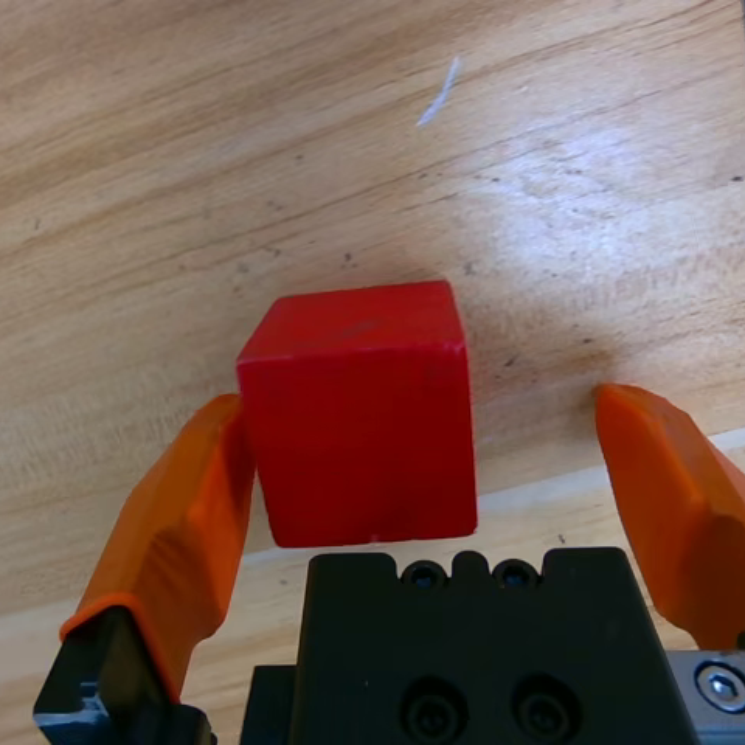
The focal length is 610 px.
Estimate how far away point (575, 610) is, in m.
0.074
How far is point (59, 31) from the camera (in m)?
0.120
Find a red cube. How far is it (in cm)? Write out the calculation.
Location: (353, 376)
Edges: (247, 427), (470, 406)
Apparent size = √((470 - 247)² + (427 - 406)²) = 224 px
Actual size ≈ 3.9 cm
Distance = focal length × actual size / apparent size = 610 × 3.9 / 224 = 10.6 cm
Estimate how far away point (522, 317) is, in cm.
14.0
